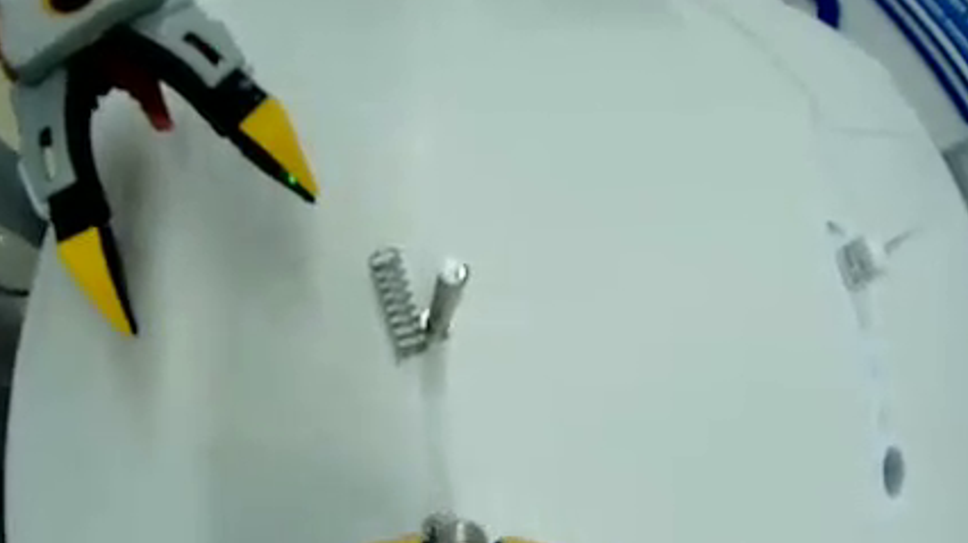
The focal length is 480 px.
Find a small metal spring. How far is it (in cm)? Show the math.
Pixel: (389, 266)
Edges: (380, 252), (416, 352)
Size in the image = sqrt((416 - 380)**2 + (352 - 252)**2) = 106 px
True size ~ 5.2 cm
Depth = focal length * true size / size in the image = 480 * 5.2 / 106 = 23.5 cm
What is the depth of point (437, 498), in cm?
20.1
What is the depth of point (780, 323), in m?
0.271
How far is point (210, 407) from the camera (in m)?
0.198
